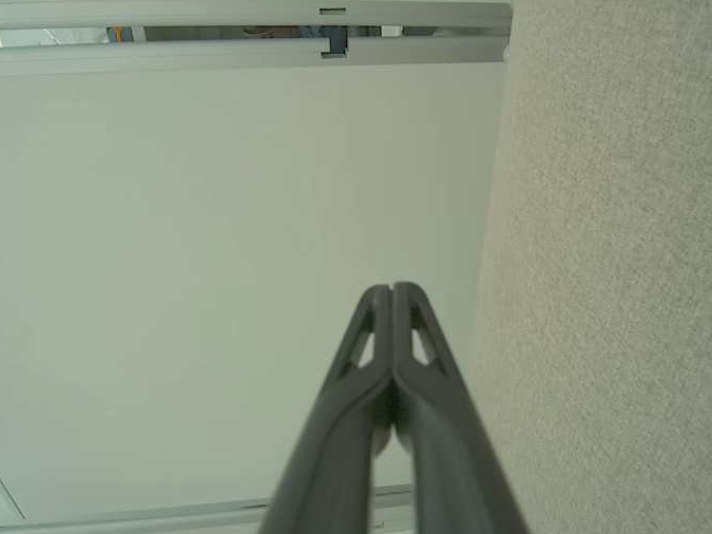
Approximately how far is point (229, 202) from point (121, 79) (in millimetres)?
228

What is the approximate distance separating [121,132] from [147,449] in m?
0.68

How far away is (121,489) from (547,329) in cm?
115.8

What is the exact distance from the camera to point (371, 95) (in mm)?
760

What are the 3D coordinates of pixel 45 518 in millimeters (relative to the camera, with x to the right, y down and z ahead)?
(-702, 572, 1204)

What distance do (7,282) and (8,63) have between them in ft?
1.20

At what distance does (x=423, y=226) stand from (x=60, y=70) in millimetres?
578

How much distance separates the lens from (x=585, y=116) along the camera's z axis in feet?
0.85

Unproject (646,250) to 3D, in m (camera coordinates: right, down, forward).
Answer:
(0.123, -0.007, 0.217)

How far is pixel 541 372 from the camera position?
329 millimetres

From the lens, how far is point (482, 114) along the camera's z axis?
0.78m

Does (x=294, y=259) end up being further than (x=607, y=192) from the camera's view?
Yes

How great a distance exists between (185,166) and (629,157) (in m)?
0.70

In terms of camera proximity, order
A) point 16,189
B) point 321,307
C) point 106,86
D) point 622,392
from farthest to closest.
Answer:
1. point 321,307
2. point 16,189
3. point 106,86
4. point 622,392

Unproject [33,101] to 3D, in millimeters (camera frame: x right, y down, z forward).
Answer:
(-449, -230, 734)

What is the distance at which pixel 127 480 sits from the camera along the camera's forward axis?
1.16 meters

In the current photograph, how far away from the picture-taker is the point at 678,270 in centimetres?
19.8

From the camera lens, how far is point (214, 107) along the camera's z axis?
29.82 inches

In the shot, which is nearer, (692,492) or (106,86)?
(692,492)

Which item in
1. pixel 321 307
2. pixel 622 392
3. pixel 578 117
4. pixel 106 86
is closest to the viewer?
pixel 622 392

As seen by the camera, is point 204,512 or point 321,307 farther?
point 204,512

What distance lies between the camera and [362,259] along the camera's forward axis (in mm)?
909

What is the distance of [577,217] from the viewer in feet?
0.89
